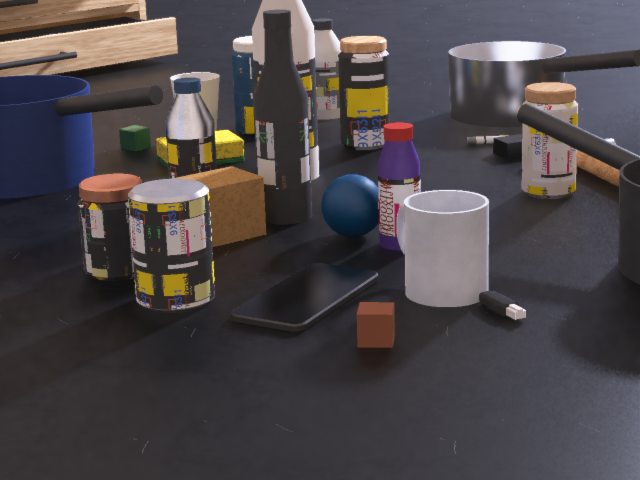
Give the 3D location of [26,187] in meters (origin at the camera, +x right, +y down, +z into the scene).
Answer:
(-0.357, -0.064, 1.625)

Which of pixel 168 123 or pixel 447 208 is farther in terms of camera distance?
pixel 168 123

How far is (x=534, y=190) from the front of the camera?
5.049ft

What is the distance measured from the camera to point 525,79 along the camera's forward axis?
187.5cm

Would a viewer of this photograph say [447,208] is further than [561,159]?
No

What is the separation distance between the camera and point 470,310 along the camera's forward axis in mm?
1206

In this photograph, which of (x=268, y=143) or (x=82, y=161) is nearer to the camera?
(x=268, y=143)

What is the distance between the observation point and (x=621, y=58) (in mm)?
1757

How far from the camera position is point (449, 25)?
9.246ft

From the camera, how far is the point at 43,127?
161.4 centimetres

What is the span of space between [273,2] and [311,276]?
17.57 inches

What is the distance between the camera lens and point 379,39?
1.773m

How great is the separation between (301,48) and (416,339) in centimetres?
56.5

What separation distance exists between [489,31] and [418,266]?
1593mm

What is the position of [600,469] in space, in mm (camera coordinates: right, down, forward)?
(191, 156, 909)

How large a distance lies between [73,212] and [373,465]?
0.733m

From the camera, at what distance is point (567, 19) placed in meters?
2.842

